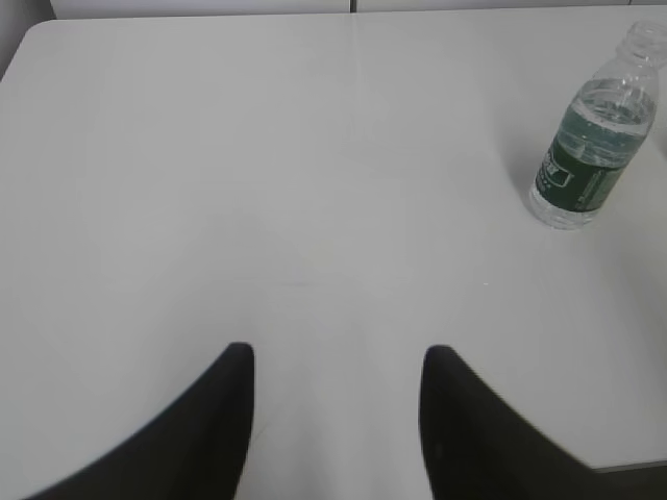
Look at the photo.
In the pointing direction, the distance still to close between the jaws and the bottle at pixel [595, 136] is 28.0 centimeters.
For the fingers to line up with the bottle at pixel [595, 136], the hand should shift 18.6 centimeters right.
